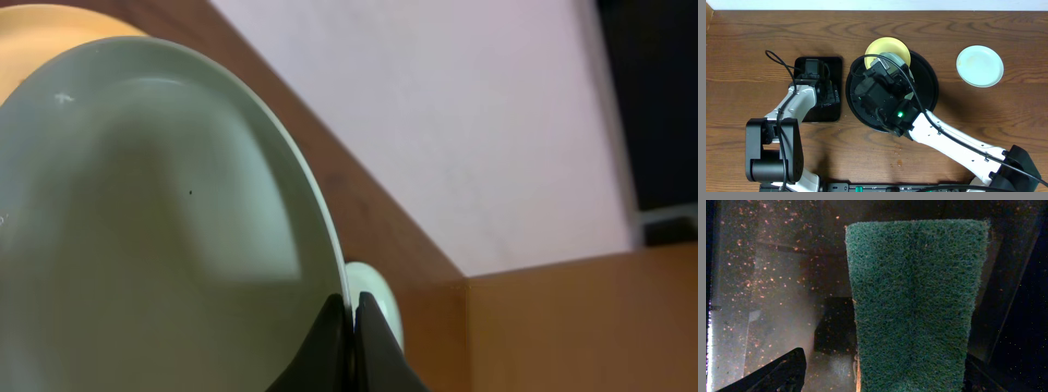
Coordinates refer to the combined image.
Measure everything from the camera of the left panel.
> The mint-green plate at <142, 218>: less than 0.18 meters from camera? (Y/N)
Y.
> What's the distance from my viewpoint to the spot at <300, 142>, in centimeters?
50.0 centimeters.
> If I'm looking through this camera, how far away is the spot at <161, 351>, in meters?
0.127 meters.
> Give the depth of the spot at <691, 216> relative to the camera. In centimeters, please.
65.2 centimeters.
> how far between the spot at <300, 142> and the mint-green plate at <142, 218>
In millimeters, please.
376 millimeters.
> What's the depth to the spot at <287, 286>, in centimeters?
11.4 centimeters.
